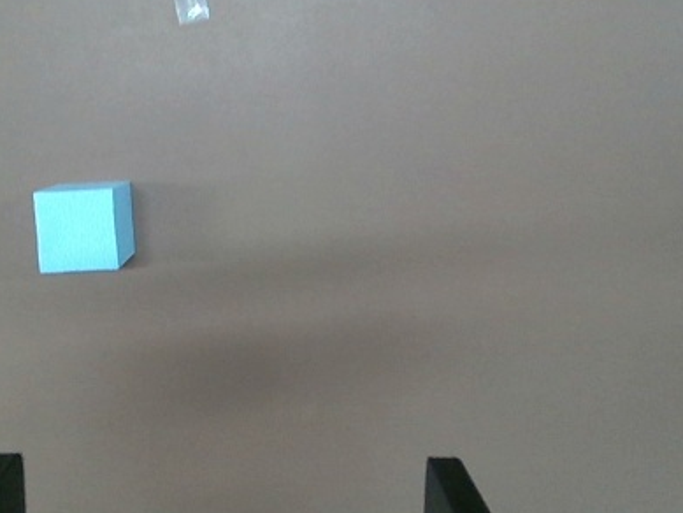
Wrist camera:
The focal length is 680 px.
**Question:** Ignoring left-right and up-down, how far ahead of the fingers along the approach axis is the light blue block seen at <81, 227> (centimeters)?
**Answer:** Depth-wise, along the approach, the light blue block seen at <81, 227> lies in front of the fingers by 34.0cm.

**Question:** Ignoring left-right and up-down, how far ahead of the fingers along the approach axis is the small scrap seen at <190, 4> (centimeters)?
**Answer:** Depth-wise, along the approach, the small scrap seen at <190, 4> lies in front of the fingers by 38.5cm.

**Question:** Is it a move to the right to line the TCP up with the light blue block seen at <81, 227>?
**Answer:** no

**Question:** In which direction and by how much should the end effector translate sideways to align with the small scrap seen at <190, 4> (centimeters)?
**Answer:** I need to move sideways to line up with the small scrap seen at <190, 4>, and the move is 5.3cm to the left.

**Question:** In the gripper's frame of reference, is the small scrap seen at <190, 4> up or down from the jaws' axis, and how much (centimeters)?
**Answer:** The up/down offset of the small scrap seen at <190, 4> from the tool axis, in the gripper's frame, is 19.2cm up.

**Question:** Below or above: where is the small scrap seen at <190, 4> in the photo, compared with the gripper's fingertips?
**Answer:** The small scrap seen at <190, 4> appears above the gripper's fingertips in the photo.

